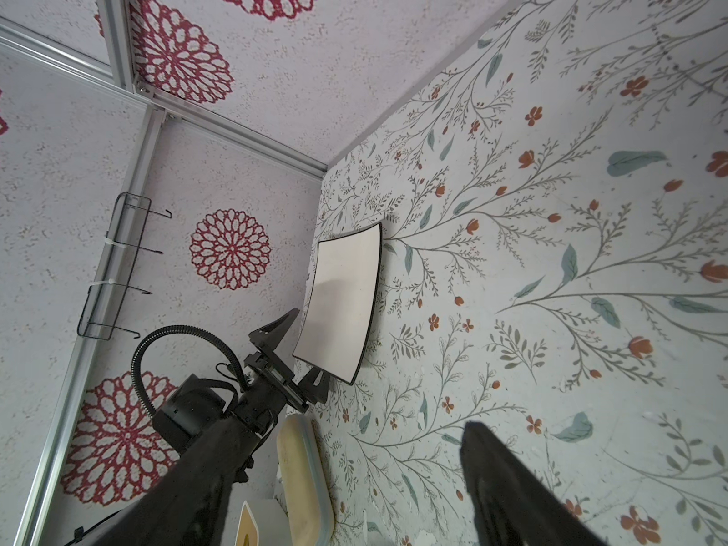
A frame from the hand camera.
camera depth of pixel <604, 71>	248 mm
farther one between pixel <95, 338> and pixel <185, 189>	Pixel <185, 189>
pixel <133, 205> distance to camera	545 mm
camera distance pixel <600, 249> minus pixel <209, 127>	-414 mm
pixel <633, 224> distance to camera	213 mm
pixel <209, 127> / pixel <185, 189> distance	138 mm
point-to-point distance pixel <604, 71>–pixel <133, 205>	689 mm
